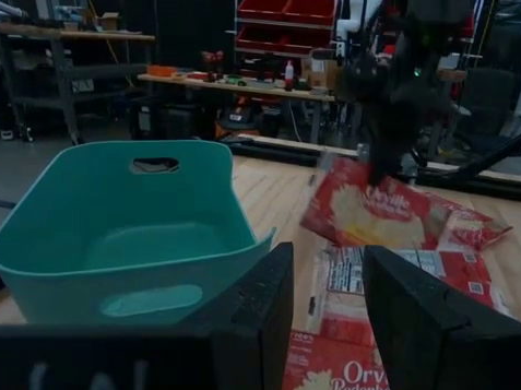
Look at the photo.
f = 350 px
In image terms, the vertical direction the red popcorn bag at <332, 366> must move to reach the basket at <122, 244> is up.
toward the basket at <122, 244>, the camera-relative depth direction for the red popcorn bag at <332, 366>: farther
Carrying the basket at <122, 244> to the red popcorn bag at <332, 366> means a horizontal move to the right in the frame.
